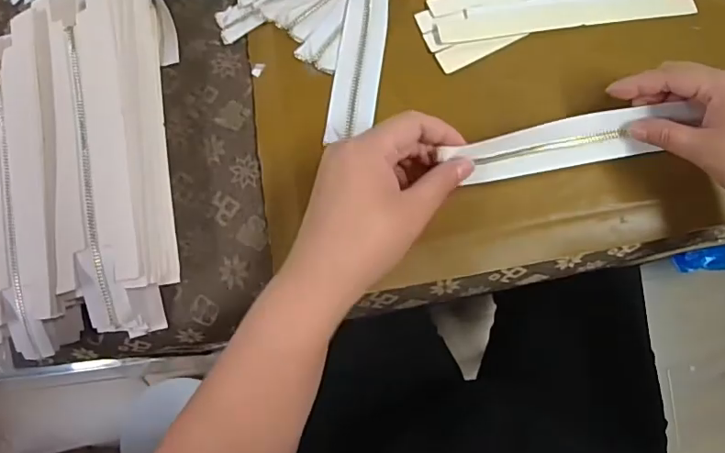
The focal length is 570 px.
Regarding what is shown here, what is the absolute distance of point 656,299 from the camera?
99.1cm

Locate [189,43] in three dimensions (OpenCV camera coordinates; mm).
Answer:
(-140, -149, 425)

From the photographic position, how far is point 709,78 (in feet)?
0.949

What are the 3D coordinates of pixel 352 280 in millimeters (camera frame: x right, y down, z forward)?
(-6, 29, 308)

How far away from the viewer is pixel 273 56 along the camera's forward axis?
0.407 meters

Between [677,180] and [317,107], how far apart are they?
26.8 centimetres

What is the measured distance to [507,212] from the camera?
1.211ft

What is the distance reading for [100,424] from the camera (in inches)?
44.28

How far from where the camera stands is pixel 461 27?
15.62 inches

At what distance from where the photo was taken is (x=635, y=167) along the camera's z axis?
1.190 feet

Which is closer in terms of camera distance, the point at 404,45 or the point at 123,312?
the point at 123,312

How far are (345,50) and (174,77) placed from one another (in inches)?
5.45

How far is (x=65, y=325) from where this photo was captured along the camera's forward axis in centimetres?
36.4

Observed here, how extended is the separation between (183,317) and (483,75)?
27.5 cm

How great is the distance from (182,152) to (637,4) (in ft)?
1.238

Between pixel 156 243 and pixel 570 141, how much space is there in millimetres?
282

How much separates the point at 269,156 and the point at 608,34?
27.7 centimetres

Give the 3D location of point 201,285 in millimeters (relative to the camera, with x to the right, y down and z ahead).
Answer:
(-113, 41, 382)

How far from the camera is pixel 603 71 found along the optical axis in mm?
383
